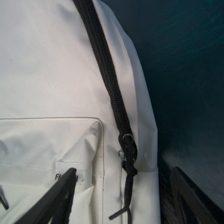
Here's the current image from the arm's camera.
Measured only along the gripper's pointing direction, how far away from the fingertips is the FASHION label at (64,167)? Measure in centimetres. Roughly is fine. Digits only.
4
what's the in-plane offset to the black zipper at (106,68) from the tool tip's line
Measure in centimetres. Roughly is fine. Digits only. Use signs: + is right and down.
[-2, -7]
Sideways, where's the FASHION label at (64,167) compared to the fingertips? Measure in centimetres. Roughly is fine. Digits only. Positive means right.
-7
How far forward must the end effector still travel before its fingertips draw even with the black zipper at (106,68)? Measure in centimetres. Roughly is fine. Digits only.
5
